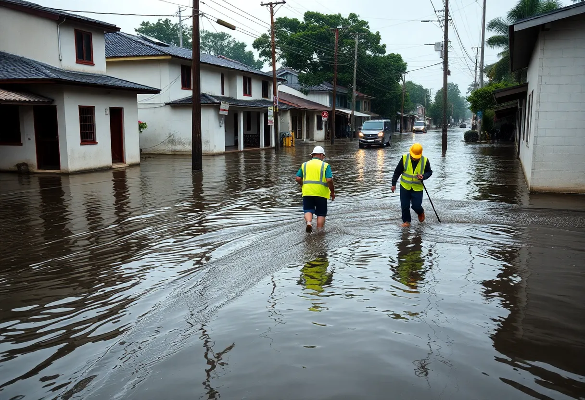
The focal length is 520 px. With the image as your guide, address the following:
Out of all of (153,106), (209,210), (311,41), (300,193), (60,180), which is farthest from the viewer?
(311,41)

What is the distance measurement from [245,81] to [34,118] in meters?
19.4

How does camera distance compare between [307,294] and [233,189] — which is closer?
[307,294]

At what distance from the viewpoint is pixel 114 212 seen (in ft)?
37.0

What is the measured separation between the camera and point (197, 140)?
66.9 feet

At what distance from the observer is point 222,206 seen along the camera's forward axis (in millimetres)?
12148

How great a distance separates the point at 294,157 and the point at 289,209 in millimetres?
16789

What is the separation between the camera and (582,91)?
12.9 m

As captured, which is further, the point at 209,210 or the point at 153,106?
the point at 153,106

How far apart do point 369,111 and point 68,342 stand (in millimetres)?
73671

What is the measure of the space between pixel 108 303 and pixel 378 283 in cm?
312

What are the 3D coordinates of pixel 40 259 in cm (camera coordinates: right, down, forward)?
(-365, 86, 753)

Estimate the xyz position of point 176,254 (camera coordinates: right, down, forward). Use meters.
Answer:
(-1.72, 0.81, 7.76)

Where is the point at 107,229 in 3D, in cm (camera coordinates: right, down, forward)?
(-339, 53, 953)

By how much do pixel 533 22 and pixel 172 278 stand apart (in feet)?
35.0

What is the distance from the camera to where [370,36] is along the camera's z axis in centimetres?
6469

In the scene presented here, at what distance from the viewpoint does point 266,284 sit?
632 centimetres

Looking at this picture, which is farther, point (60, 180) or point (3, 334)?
point (60, 180)

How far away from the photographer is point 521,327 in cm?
498

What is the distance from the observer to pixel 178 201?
41.9ft

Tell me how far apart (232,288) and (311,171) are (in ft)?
10.6

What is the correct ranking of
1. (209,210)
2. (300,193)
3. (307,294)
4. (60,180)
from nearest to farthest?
(307,294) → (209,210) → (300,193) → (60,180)

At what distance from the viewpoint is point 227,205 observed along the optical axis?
40.1 ft
